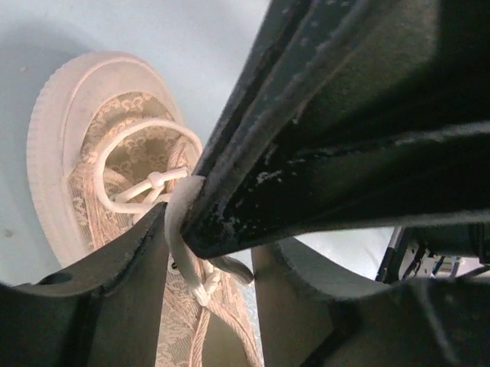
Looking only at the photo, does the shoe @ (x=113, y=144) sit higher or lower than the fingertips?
The shoe @ (x=113, y=144) is higher in the photo.
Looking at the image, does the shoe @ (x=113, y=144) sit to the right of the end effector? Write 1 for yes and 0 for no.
0
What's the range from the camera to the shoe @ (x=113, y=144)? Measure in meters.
Maybe 0.186 m.
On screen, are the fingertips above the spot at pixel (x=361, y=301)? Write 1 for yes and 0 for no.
1.
